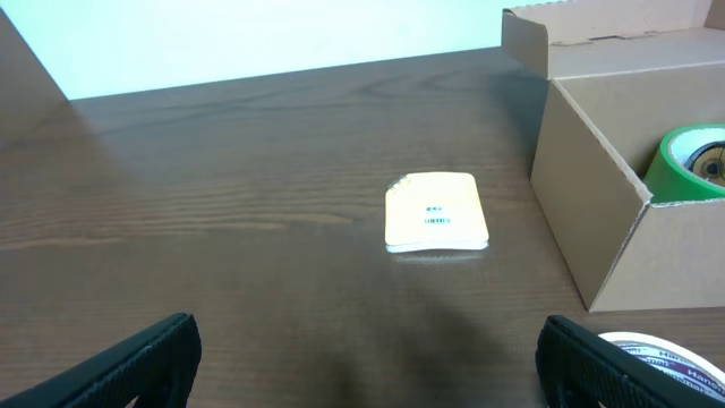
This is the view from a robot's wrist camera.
To lose sight of the green roll located at (x=693, y=145) as quickly as possible by panning, which way should the camera go, right or left? left
Ignoring the half of the frame that the green roll located at (x=693, y=145) is missing from, which half remains to look at, right or left? right
The box located at (x=628, y=56) would vanish from the frame earliest under a pan in which direction, left or right? left
